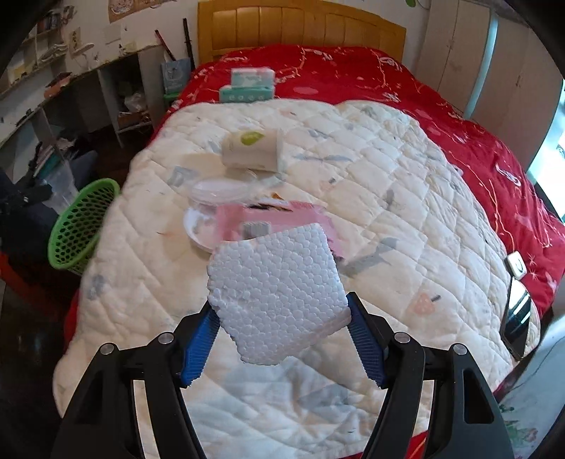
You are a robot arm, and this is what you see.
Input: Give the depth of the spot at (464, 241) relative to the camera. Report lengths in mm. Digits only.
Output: 268
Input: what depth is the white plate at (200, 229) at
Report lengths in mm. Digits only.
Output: 224
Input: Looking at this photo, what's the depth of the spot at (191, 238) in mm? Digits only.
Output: 211
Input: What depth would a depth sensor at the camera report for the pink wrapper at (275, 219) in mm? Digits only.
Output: 218
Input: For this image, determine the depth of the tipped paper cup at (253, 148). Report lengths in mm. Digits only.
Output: 271
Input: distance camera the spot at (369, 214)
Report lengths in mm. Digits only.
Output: 278
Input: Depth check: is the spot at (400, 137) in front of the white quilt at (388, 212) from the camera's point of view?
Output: nope
